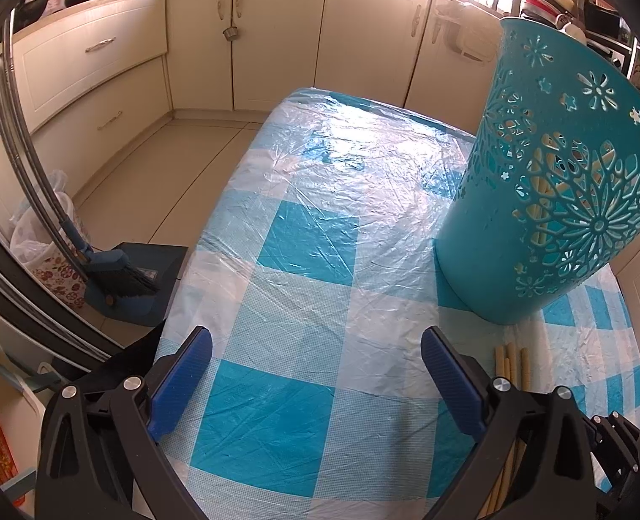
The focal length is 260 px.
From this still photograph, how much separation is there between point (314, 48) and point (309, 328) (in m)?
1.04

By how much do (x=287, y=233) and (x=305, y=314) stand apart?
2.16 inches

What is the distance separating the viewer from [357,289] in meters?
0.14

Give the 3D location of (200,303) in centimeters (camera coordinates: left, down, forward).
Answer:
(6.2, 2.3, 12.5)

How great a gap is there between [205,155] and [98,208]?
19.22 inches

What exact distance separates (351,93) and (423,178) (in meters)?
0.88

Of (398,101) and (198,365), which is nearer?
(198,365)

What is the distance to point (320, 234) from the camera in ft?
0.54

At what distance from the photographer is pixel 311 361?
11.7cm

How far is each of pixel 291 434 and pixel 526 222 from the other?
0.464 feet

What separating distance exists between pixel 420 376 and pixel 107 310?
25.73 inches

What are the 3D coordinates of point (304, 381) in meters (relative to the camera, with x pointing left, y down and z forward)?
(0.007, 0.056, 0.111)

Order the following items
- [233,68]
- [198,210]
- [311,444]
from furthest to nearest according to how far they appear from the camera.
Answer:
[233,68] > [198,210] > [311,444]

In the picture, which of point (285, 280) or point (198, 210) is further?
point (198, 210)

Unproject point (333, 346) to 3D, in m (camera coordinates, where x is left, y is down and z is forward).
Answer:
(-0.007, 0.043, 0.123)

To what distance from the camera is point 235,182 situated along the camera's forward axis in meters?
0.18

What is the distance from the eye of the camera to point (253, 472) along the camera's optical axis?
0.08m

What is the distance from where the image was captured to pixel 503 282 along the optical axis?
11.7cm

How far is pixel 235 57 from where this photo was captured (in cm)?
79.4

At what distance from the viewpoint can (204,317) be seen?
0.396ft

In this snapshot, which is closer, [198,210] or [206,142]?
[198,210]

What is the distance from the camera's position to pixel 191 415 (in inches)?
3.60

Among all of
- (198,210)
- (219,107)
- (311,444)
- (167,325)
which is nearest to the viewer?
(311,444)
